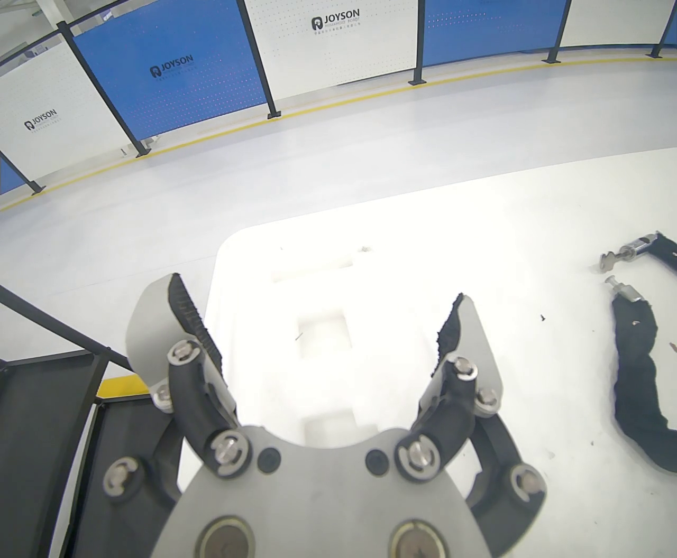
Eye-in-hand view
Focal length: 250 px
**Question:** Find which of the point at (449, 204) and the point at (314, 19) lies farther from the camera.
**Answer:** The point at (314, 19).

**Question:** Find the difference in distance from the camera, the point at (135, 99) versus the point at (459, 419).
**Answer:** 6.4ft.

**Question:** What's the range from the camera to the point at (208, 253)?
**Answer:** 4.3ft.

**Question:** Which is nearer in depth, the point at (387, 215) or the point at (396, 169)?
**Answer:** The point at (387, 215).

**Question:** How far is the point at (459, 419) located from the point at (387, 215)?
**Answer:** 1.1ft.

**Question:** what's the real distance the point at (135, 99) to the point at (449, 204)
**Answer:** 9.4ft.

